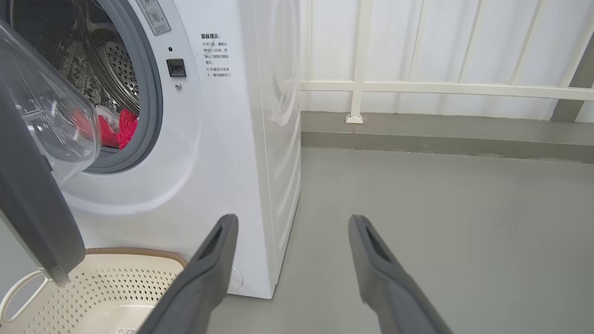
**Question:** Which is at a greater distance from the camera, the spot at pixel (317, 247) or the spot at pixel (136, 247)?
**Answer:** The spot at pixel (317, 247).

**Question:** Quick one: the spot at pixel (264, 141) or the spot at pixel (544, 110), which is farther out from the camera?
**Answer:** The spot at pixel (544, 110).

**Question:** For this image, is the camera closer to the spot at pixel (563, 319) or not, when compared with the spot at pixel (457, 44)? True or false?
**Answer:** True.

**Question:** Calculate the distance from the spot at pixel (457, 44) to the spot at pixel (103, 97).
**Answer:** 120.3 cm.

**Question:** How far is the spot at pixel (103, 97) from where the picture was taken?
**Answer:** 54.4 cm.

